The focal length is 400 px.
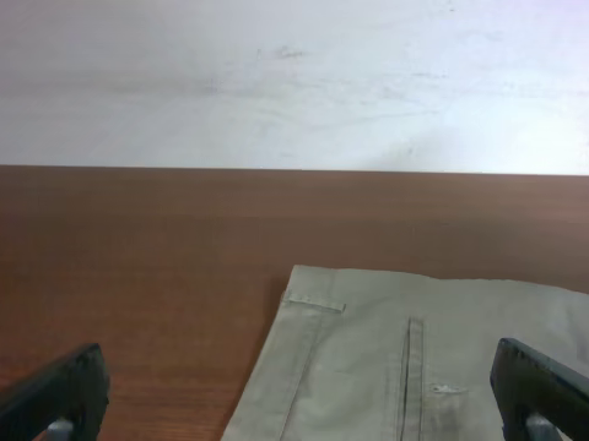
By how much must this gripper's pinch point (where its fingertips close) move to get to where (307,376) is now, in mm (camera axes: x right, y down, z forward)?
(8, 84, 204)

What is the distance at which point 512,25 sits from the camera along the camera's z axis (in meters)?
0.51

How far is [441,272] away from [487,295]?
5.0 cm

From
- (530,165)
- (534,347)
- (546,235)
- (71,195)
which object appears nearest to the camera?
(534,347)

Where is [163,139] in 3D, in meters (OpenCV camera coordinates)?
(-0.203, -0.127, 0.624)

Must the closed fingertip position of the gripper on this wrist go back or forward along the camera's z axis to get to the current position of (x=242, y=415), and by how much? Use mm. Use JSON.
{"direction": "forward", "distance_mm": 176}

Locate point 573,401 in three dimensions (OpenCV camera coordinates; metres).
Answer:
(0.048, 0.031, 0.067)

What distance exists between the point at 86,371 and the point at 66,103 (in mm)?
634

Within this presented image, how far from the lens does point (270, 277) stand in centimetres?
40.4

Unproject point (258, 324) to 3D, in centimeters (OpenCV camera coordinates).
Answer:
(-3.1, 9.0, 34.7)

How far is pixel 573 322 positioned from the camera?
0.34 meters

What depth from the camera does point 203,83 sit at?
57.9 centimetres

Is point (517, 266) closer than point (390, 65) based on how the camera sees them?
Yes

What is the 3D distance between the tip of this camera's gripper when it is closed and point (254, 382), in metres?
0.22

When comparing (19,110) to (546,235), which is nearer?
(546,235)

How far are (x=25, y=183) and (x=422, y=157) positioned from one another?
604 millimetres

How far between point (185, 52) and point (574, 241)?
1.820ft

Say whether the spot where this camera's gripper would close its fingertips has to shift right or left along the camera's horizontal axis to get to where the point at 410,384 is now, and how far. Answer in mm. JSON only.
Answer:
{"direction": "right", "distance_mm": 84}

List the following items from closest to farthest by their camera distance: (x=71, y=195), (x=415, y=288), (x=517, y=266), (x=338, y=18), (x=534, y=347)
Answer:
(x=534, y=347)
(x=415, y=288)
(x=517, y=266)
(x=338, y=18)
(x=71, y=195)

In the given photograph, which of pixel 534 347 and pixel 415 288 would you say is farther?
pixel 415 288

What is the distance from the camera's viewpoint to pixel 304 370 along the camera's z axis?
30.4 cm

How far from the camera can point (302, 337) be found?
0.33m

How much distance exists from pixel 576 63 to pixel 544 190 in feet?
0.58

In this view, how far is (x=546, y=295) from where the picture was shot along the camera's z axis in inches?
14.65

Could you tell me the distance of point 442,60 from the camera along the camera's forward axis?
0.54 m

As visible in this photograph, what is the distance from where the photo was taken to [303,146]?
2.022 feet

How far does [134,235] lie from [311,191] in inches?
9.47
